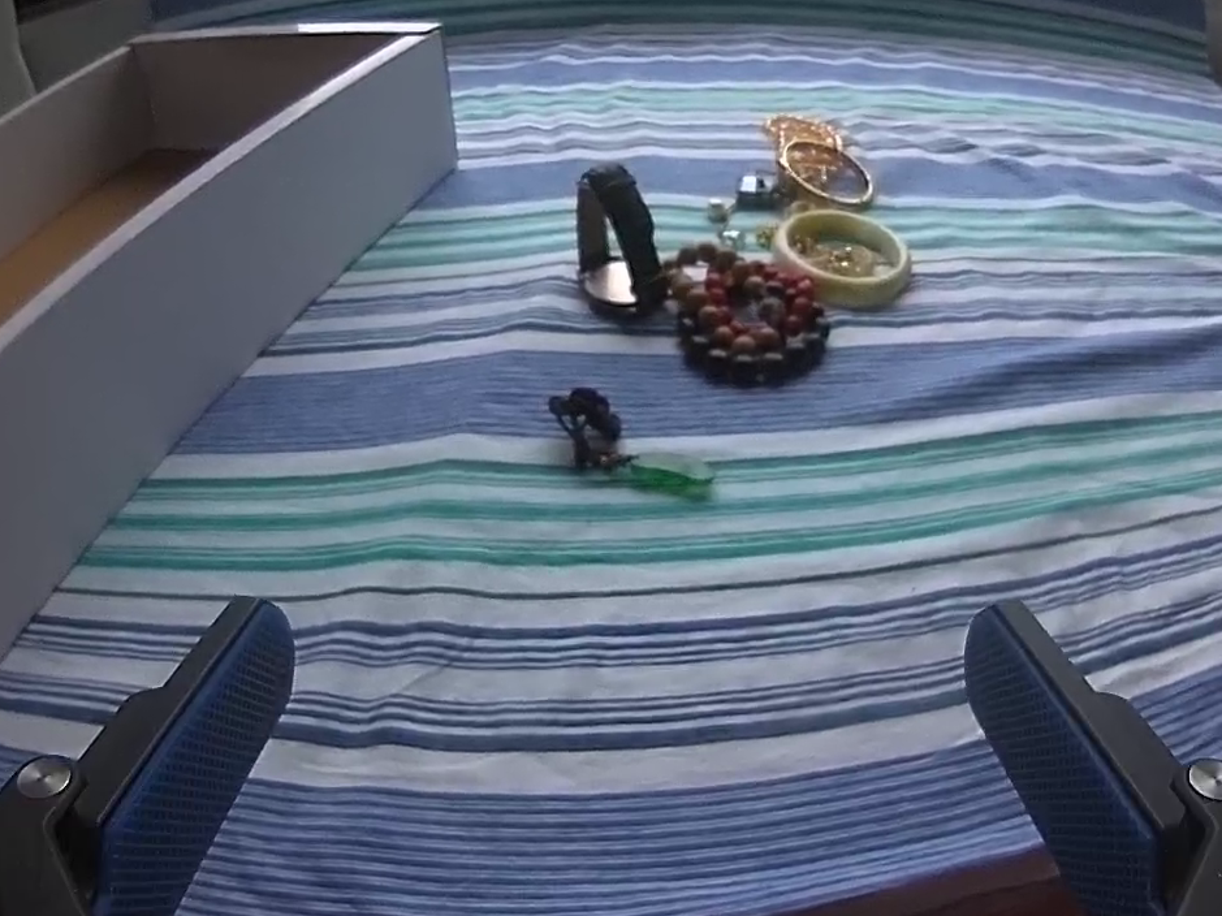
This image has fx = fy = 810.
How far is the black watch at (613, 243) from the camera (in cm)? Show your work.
Physical size ~ 7.5 cm
Endpoints: (596, 165), (630, 315)
Size in pixels = sqrt((630 - 596)**2 + (315 - 165)**2) = 154 px
Depth = focal length * physical size / size in pixels = 810 * 7.5 / 154 = 39.4 cm
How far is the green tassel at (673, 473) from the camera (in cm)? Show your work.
Physical size ~ 3.6 cm
Endpoints: (622, 463), (713, 481)
Size in pixels = sqrt((713 - 622)**2 + (481 - 463)**2) = 93 px
Depth = focal length * physical size / size in pixels = 810 * 3.6 / 93 = 31.4 cm
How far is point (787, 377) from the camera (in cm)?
36.0
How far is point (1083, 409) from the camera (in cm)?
33.8
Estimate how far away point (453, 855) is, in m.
0.202
